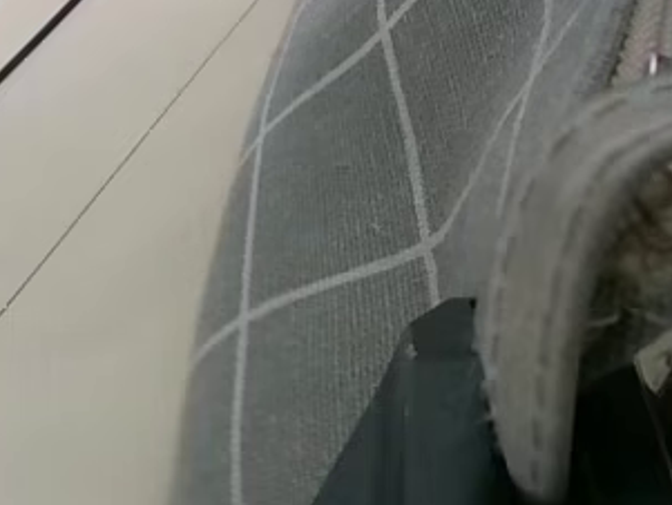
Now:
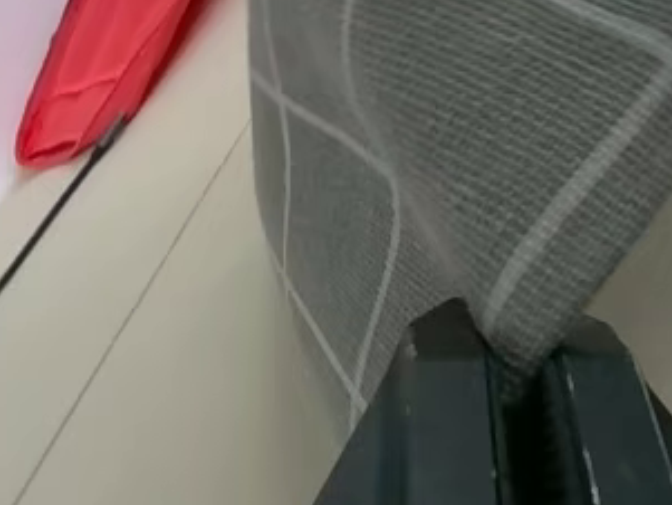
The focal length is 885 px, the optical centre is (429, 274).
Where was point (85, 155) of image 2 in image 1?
out of view
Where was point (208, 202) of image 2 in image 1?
out of view
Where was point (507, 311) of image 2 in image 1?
moved
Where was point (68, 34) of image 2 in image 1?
out of view
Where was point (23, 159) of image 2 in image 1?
out of view
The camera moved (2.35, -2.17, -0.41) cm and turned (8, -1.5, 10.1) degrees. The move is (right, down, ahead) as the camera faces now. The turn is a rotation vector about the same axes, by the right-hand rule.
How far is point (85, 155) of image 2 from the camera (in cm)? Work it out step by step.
Same point in image 1: out of view, so can't triangulate
Depth by eye ≈ 58.6 cm
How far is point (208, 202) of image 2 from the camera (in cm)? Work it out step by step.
Same point in image 1: out of view, so can't triangulate
Depth by eye ≈ 35.5 cm
